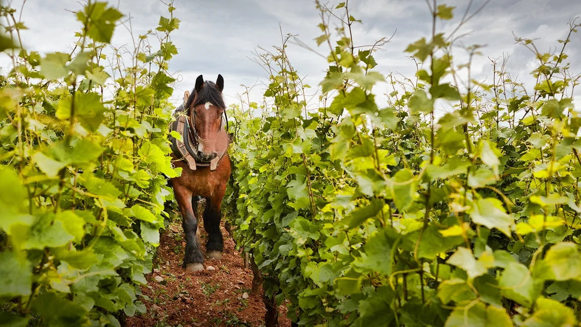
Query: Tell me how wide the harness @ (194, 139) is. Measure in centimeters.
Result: 61.4 centimeters
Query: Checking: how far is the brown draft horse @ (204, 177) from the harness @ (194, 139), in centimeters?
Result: 41.6 centimeters
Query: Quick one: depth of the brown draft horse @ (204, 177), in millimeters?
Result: 4016 millimeters
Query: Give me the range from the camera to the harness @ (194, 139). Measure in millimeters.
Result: 3810 millimeters
